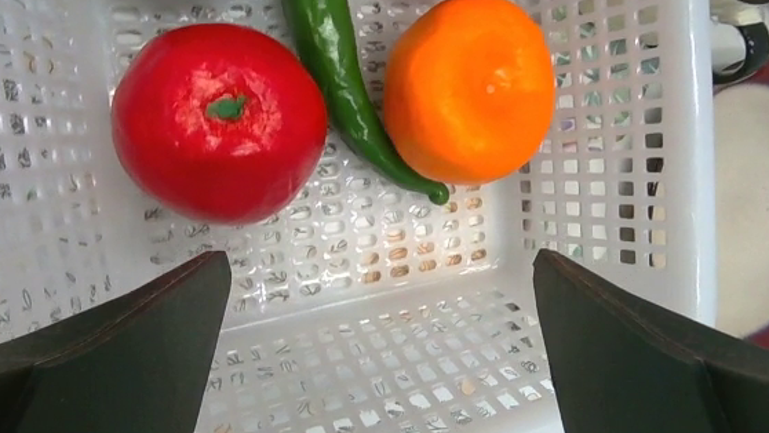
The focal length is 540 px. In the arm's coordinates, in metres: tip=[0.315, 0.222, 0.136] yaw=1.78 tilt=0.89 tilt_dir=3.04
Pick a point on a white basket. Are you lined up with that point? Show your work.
White basket: pixel (379, 388)
Going straight down, the gripper lands at: (296, 226)
Error right in the picture: about 0.023 m
Error up in the picture: about -0.061 m
Picture right, in the arm's axes = (cos(yaw), sin(yaw)) = (cos(1.78), sin(1.78)) = (-0.208, 0.978)
Picture up, in the arm's axes = (-sin(yaw), cos(yaw)) = (-0.978, -0.208)
Move = error right * picture right + error up * picture up = 0.023 * (-0.208, 0.978) + (-0.061) * (-0.978, -0.208) = (0.055, 0.035) m
Goal = tip + move = (0.315, 0.222) + (0.055, 0.035) = (0.370, 0.257) m
Distance to move = sqrt(0.055^2 + 0.035^2) = 0.065 m
Lined up (within 0.02 m)? 0.065 >= 0.02, so no
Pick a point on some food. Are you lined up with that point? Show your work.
Food: pixel (221, 112)
Going straight down, the gripper lands at: (296, 226)
Error right in the picture: about -0.039 m
Error up in the picture: about 0.045 m
Picture right, in the arm's axes = (cos(yaw), sin(yaw)) = (cos(1.78), sin(1.78)) = (-0.208, 0.978)
Picture up, in the arm's axes = (-sin(yaw), cos(yaw)) = (-0.978, -0.208)
Move = error right * picture right + error up * picture up = -0.039 * (-0.208, 0.978) + 0.045 * (-0.978, -0.208) = (-0.036, -0.048) m
Goal = tip + move = (0.315, 0.222) + (-0.036, -0.048) = (0.279, 0.174) m
Distance to move = sqrt((-0.036)^2 + (-0.048)^2) = 0.060 m
Lined up (within 0.02 m)? 0.060 >= 0.02, so no
